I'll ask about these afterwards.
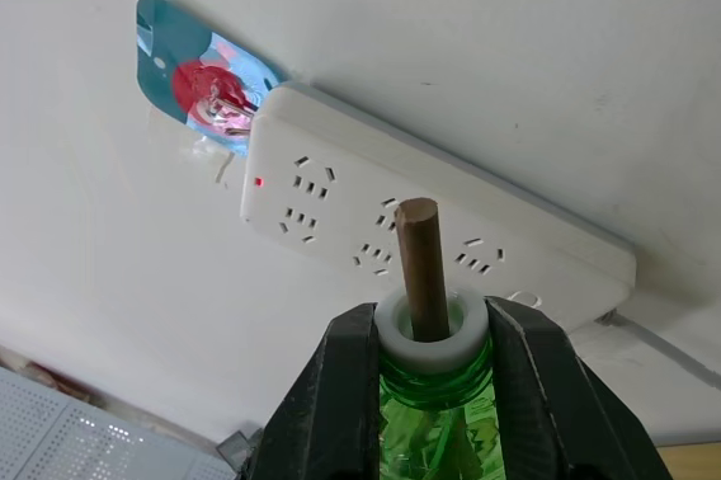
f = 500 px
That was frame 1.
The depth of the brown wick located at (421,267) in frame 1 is 3.3 in.
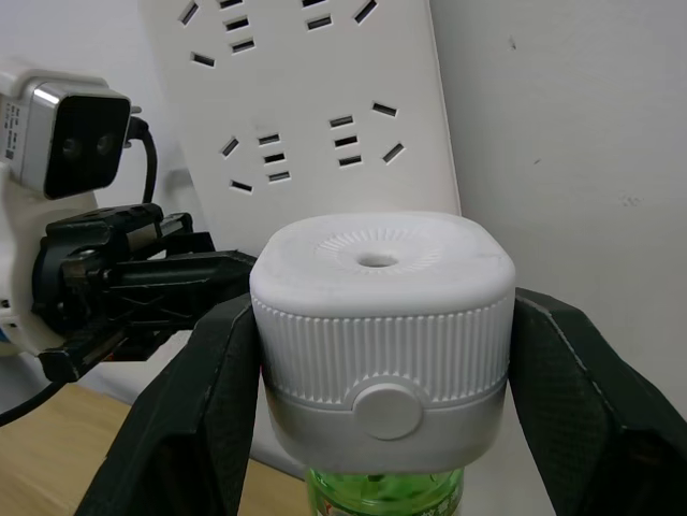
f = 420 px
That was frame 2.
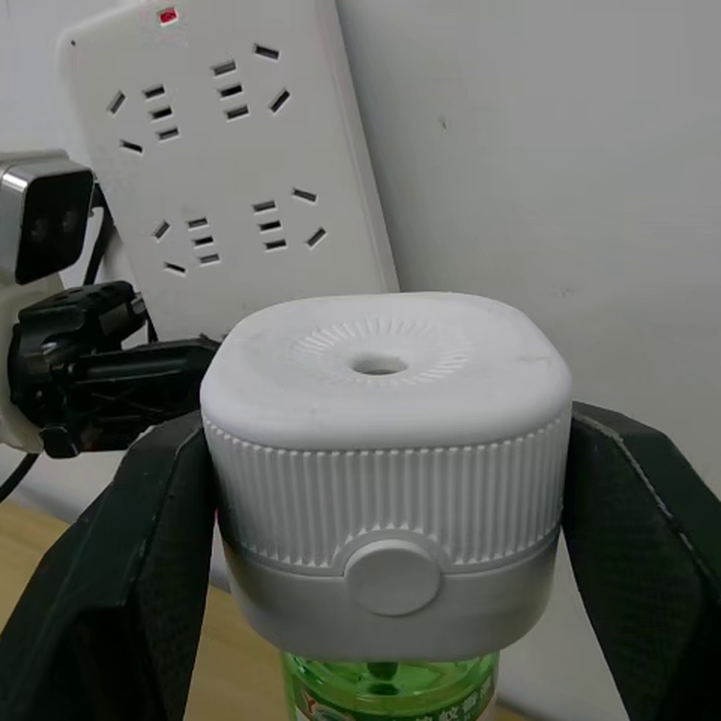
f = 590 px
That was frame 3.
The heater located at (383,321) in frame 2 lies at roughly 3.0 in from the camera.
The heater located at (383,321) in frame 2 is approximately 2.0 in in width.
